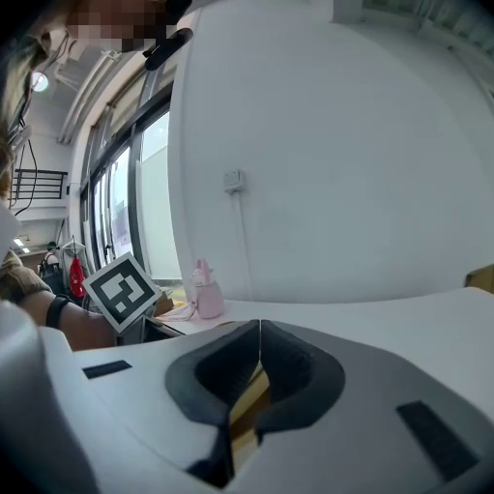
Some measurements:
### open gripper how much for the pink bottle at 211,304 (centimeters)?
7.6 centimeters.

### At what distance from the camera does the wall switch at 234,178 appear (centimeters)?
55.0 centimeters.

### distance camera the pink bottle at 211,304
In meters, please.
0.450 meters.

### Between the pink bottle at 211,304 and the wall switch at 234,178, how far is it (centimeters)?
47.9 centimeters.

